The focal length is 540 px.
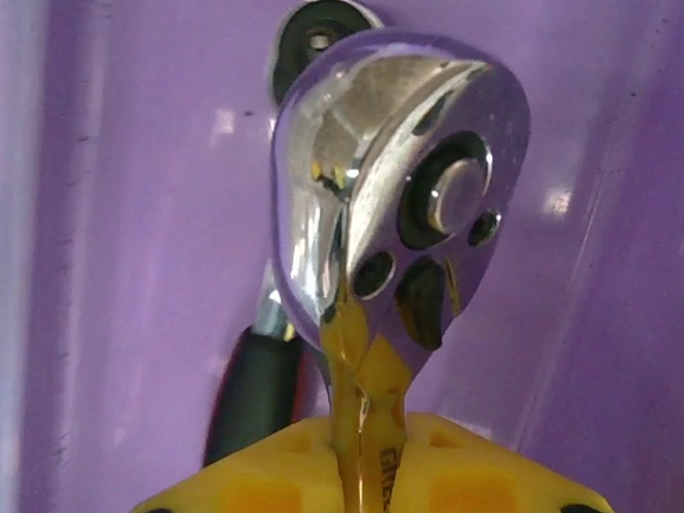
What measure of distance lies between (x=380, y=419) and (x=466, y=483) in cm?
1.5

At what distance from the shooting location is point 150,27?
0.139 metres

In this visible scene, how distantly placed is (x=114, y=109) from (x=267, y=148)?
44mm

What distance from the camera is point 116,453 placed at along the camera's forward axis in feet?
0.577

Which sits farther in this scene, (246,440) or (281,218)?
(246,440)

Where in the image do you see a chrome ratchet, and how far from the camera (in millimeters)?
[391,185], 72 millimeters

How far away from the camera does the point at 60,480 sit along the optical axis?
0.613ft

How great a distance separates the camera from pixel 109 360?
16.7 cm

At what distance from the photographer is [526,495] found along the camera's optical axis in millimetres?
66

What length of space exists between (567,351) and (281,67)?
3.80 inches

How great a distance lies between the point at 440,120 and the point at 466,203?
1.5 cm

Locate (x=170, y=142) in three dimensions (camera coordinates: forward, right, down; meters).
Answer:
(0.146, -0.046, -0.031)

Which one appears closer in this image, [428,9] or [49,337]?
[428,9]

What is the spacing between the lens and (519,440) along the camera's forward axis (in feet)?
0.476

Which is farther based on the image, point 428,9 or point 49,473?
point 49,473

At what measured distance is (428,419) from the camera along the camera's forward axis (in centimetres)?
8.8

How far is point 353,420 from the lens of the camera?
7.9cm

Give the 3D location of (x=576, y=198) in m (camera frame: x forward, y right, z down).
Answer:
(0.127, 0.056, -0.014)
